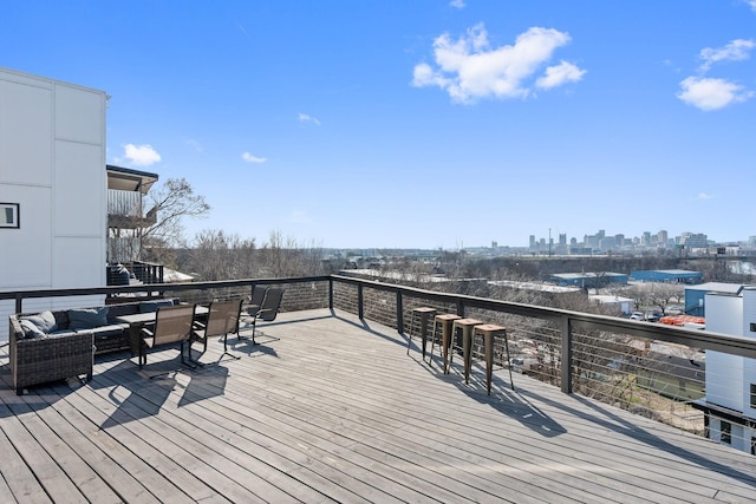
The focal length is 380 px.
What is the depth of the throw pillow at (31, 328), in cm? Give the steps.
Endpoints: (21, 319), (39, 338)
Physical size ~ 28.7 cm
Size in the image = sqrt((39 - 21)**2 + (338 - 319)**2) = 26 px
Depth = focal length * physical size / size in the image = 380 * 28.7 / 26 = 419.5 cm
